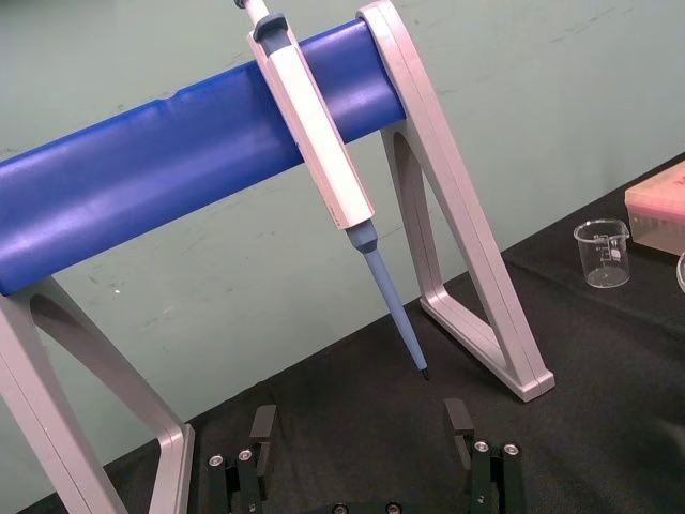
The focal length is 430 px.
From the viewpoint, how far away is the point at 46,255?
24.7cm

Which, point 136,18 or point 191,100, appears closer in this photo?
point 191,100

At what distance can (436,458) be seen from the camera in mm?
261

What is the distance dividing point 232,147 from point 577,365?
264mm

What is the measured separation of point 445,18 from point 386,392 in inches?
23.17

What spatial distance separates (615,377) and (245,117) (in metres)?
0.279

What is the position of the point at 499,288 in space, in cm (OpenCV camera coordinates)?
(9.3, 1.9, 25.7)

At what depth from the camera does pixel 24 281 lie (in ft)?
0.807

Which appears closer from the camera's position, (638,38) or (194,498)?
(194,498)

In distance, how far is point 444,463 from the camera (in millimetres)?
255

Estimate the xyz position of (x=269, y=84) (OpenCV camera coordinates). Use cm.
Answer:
(-4.3, -9.7, 23.6)

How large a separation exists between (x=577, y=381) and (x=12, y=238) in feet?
1.165

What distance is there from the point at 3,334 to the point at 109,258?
16.02 inches

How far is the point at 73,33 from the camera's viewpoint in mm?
536

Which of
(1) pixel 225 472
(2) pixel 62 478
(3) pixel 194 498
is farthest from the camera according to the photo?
(3) pixel 194 498

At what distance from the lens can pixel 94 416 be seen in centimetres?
66.5

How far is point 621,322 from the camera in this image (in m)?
0.294

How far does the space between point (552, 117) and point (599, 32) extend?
0.163m

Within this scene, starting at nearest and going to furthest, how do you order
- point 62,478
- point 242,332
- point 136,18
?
point 62,478
point 136,18
point 242,332

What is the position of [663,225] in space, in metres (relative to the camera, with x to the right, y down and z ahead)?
(0.240, -0.024, 0.318)

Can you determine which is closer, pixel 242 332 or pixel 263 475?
pixel 263 475

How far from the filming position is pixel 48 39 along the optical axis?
53.0 cm

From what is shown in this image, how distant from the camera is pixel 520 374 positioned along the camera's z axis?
0.267m
